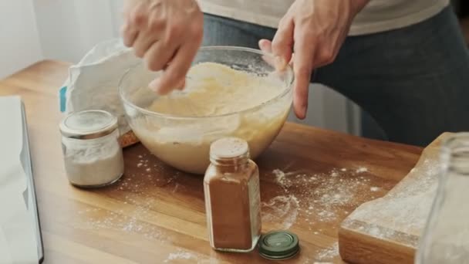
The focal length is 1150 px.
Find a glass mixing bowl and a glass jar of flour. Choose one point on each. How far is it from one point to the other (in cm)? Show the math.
Glass mixing bowl: at (205, 130), depth: about 149.2 cm
Glass jar of flour: at (92, 148), depth: about 151.9 cm
Difference across the image: about 15.3 cm
Depth difference = 151.9 - 149.2 = 2.7 cm
Distance = sqrt(difference across the image^2 + depth difference^2) = sqrt(15.3^2 + 2.7^2) = 15.5 cm
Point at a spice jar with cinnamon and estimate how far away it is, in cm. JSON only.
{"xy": [232, 197], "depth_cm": 134.9}
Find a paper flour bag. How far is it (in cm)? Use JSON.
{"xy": [100, 83], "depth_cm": 162.4}
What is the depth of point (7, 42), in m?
2.028
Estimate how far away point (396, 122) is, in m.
1.856
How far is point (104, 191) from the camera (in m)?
1.536
